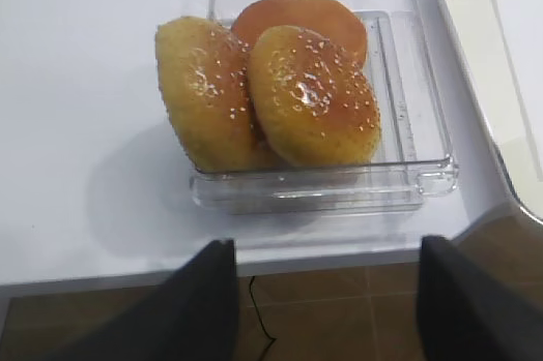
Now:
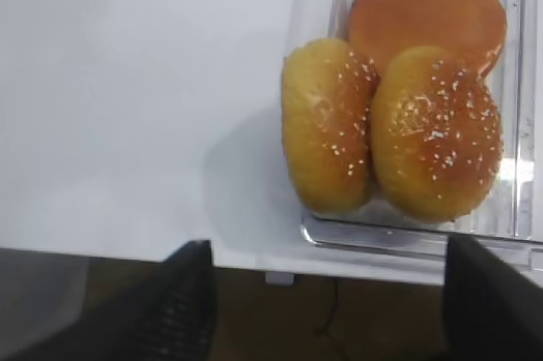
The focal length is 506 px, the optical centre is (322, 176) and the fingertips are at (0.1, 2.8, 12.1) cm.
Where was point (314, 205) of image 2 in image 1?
[199, 151]
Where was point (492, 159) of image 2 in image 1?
[369, 112]
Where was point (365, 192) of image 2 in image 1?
[253, 149]
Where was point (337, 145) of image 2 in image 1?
[214, 85]
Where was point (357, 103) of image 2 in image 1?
[233, 59]
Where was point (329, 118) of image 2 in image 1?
[203, 61]
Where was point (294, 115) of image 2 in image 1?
[169, 61]
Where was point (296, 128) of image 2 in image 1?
[171, 72]
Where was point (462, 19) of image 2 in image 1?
[328, 30]
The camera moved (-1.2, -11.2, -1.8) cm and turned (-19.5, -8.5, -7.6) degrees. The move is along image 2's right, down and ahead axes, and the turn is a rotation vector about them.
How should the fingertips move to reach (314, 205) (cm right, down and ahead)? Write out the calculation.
Match in image 1: (199, 151)
Lens distortion: small
Without the rotation = (199, 151) rotated by (19.5, 8.5, 7.6) degrees = (286, -41)
Parallax in y = -41 − 205 = -246 px
Pixels from centre = -41 − 176 = -217 px
Depth = (focal length × move down − pixels from centre × move ahead) ÷ parallax = (506 × (-11.2) − (-217) × (-1.8)) ÷ (-246) = (-5667.2 − 390.6) ÷ (-246) = -6057.8 ÷ (-246) = 24.6 cm
Right of the camera = (x − centre x) × depth ÷ focal length = (314 − 322) × 24.6 ÷ 506 = -0.4 cm
Down from the camera = (y − centre y) × depth ÷ focal length = (205 − 176) × 24.6 ÷ 506 = 1.4 cm
Offset = (right, down, depth) − fingertips = (-0.4, 1.4, 24.6) − (0.1, 2.8, 12.1) = (-0.5, -1.4, 12.5) cm
If I closed now, would that point be between the fingertips? no
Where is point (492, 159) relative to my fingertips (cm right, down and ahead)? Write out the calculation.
Match in image 1: (369, 112)
Lens distortion: small
Without the rotation = (369, 112) rotated by (19.5, 8.5, 7.6) degrees = (478, -69)
Parallax in y = -69 − 159 = -228 px
Pixels from centre = -69 − 176 = -245 px
Depth = (focal length × move down − pixels from centre × move ahead) ÷ parallax = (506 × (-11.2) − (-245) × (-1.8)) ÷ (-228) = (-5667.2 − 441) ÷ (-228) = -6108.2 ÷ (-228) = 26.8 cm
Right of the camera = (x − centre x) × depth ÷ focal length = (492 − 322) × 26.8 ÷ 506 = 9.0 cm
Down from the camera = (y − centre y) × depth ÷ focal length = (159 − 176) × 26.8 ÷ 506 = -0.9 cm
Offset = (right, down, depth) − fingertips = (9.0, -0.9, 26.8) − (0.1, 2.8, 12.1) = (8.9, -3.7, 14.7) cm
If I closed now, would that point be between the fingertips? no
